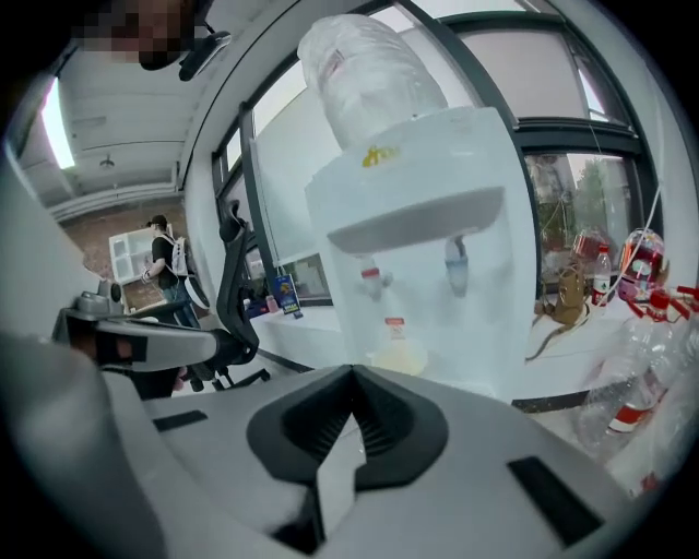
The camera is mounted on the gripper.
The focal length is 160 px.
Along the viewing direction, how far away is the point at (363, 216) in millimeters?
208 millimeters
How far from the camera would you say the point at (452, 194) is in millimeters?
149 millimeters
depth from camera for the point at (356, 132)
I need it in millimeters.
241 millimeters
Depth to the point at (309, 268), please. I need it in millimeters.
1239 millimeters
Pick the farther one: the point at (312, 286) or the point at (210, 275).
the point at (210, 275)
